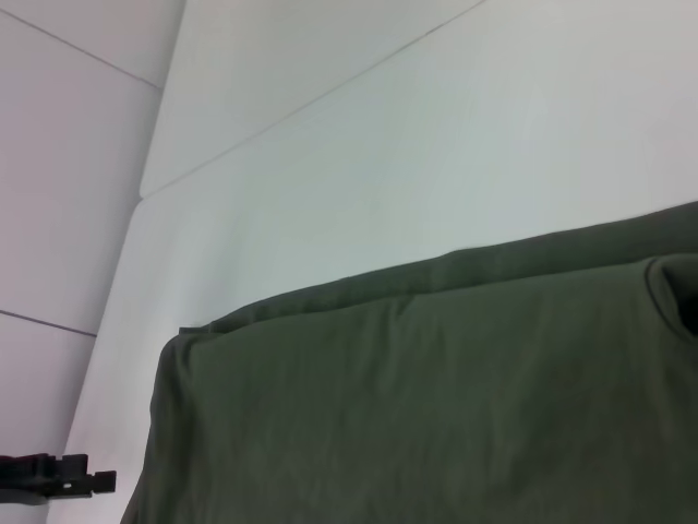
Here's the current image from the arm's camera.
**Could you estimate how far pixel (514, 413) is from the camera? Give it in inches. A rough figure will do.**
About 13 inches

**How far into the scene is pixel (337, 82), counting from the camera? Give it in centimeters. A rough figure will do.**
About 59 centimeters

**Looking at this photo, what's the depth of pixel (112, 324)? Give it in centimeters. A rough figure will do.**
About 87 centimeters

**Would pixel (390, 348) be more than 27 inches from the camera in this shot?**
No

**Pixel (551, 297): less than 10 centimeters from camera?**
No

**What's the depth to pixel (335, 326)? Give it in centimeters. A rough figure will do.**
About 47 centimeters

